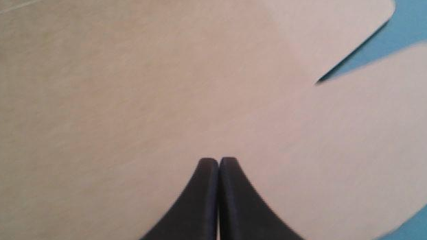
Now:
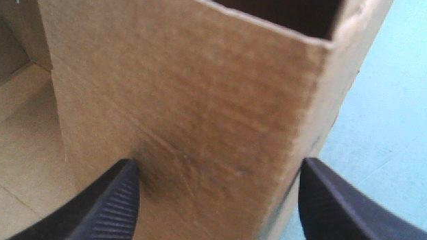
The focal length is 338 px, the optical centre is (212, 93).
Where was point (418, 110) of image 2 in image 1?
out of view
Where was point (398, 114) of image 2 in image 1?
out of view
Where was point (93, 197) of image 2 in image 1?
on the gripper
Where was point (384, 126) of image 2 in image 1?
out of view
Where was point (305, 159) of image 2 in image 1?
on the gripper
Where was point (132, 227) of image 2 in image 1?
on the gripper
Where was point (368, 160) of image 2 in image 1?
out of view
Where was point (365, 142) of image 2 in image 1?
out of view
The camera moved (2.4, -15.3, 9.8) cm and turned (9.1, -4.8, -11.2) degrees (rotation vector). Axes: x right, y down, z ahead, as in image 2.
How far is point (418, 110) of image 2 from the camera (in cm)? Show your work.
In image 1: out of view, so can't triangulate
Estimated depth ≈ 30.1 cm
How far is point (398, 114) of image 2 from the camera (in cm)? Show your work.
In image 1: out of view, so can't triangulate
Estimated depth ≈ 29.8 cm
